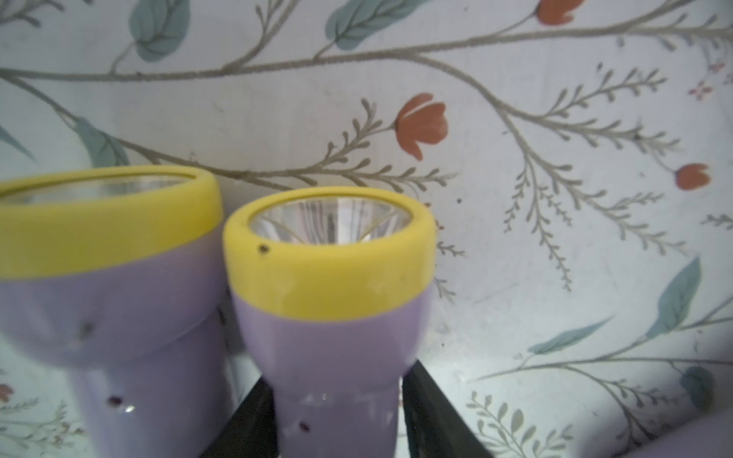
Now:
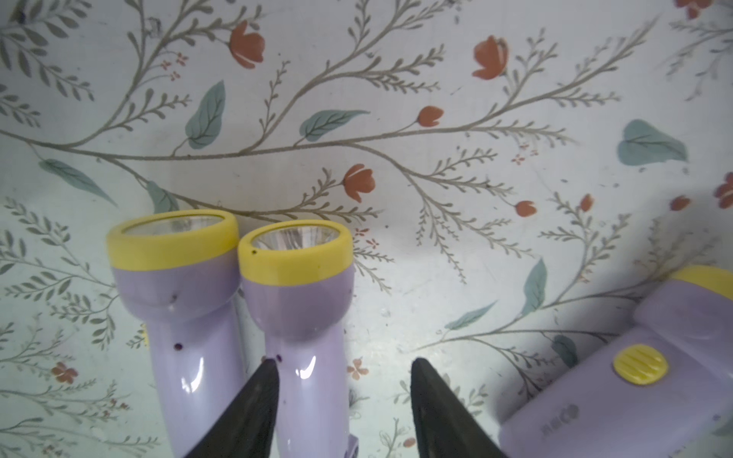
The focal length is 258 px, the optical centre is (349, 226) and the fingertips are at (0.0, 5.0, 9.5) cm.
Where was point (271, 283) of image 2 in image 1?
[289, 315]
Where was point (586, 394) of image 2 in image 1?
out of view
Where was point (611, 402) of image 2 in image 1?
out of view
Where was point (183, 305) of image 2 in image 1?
[110, 338]
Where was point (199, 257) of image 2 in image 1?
[140, 248]
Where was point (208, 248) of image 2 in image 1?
[160, 231]
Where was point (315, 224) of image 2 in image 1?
[361, 196]
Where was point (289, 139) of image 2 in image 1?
[306, 45]
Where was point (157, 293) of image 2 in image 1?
[52, 322]
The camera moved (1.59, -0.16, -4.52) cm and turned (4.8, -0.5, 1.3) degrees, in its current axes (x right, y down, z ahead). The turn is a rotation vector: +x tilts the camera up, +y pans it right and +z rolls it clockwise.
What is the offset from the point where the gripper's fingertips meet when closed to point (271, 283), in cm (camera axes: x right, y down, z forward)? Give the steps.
Match in image 1: (289, 315)
Lens distortion: small
Without the rotation = (289, 315) rotated by (-4.8, 0.5, -1.3) degrees = (292, 341)
Disparity in y = 341 - 283 = 58 px
Pixels from centre = 341 - 226 = 115 px
Depth = (focal length × move down - pixels from centre × move ahead) / disparity = (258 × (-0.16) - 115 × (-4.52)) / 58 = (-41.28 - (-519.8)) / 58 = 478.52 / 58 = 8.3 cm
Right of the camera = (x - centre x) × depth / focal length = (271 - 349) × 8.3 / 258 = -2.5 cm
Down from the camera = (y - centre y) × depth / focal length = (283 - 226) × 8.3 / 258 = 1.8 cm
From the fingertips = (right, down, depth) - fingertips = (-2.5, 1.8, 8.3) - (0.0, 5.0, 9.5) = (-2.5, -3.2, -1.2) cm
Is that point where the fingertips would close? no
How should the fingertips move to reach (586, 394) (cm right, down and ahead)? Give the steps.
Match in image 1: out of view, so can't triangulate
Depth ≈ 11.4 cm
Right of the camera ≈ 10.6 cm
Down from the camera ≈ 7.0 cm
From the fingertips = (right, down, depth) - fingertips = (10.6, 7.0, 11.4) - (0.0, 5.0, 9.5) = (10.6, 2.0, 1.9) cm
Is that point where the fingertips would close? no
